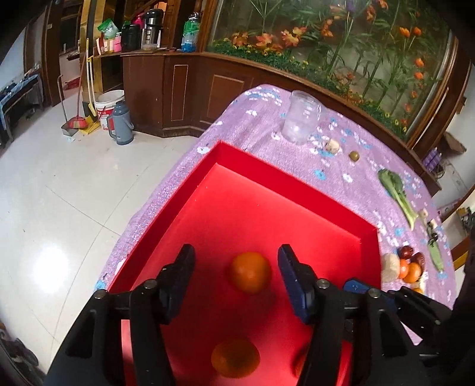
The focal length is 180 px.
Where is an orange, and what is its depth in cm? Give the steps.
Pixel: (250, 271)
Edge pixels: (229, 273), (271, 273)
Apparent size = 271 - 229 = 42 px
Actual size ≈ 3.2 cm
Distance from the camera = focal length × actual size / apparent size = 180 × 3.2 / 42 = 13.7 cm
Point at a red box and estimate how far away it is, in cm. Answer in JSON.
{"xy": [296, 183], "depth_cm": 19.6}
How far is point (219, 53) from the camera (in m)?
0.967
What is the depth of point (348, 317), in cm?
5.9
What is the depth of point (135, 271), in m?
0.114
